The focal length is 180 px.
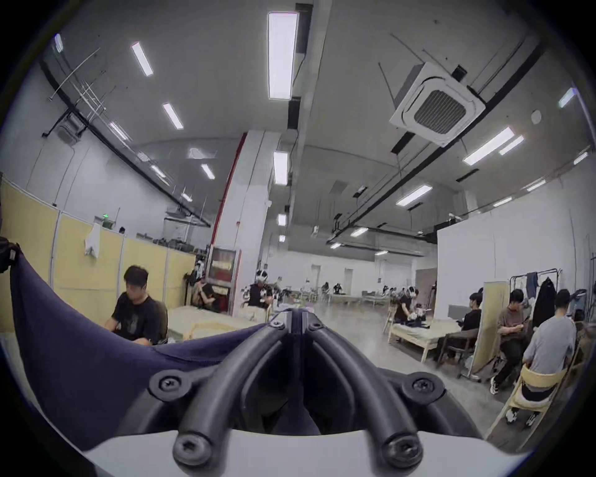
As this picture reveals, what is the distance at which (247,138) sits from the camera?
4561 mm

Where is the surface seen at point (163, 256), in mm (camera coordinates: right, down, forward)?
(-2167, 283, 2292)

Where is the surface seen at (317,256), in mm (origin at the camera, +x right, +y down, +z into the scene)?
(892, 801, 8097)

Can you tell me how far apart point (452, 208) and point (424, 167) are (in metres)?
6.340

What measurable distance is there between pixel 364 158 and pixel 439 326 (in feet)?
17.134

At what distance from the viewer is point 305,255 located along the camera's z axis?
8019 mm

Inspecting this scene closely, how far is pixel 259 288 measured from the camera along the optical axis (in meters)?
3.076

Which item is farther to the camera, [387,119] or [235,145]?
[235,145]

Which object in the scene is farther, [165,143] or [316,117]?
[165,143]

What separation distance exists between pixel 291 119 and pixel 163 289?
16.142ft

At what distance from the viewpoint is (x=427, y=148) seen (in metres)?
3.978

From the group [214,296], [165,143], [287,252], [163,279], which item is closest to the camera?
[163,279]

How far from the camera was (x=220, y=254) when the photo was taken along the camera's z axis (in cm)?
368.1

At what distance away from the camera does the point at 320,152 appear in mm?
5226

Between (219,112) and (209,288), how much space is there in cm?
467.2

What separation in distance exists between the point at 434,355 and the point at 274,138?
650.9 cm

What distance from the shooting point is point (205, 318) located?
2232 millimetres

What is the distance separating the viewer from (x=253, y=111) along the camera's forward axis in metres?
3.908

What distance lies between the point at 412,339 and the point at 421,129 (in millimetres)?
3463

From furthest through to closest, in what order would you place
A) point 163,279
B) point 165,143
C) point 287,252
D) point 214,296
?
point 287,252 > point 165,143 > point 214,296 > point 163,279

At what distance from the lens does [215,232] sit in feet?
13.349

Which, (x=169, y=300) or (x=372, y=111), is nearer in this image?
(x=169, y=300)

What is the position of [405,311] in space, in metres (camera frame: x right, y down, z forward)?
(2.515, 1.694, 3.405)
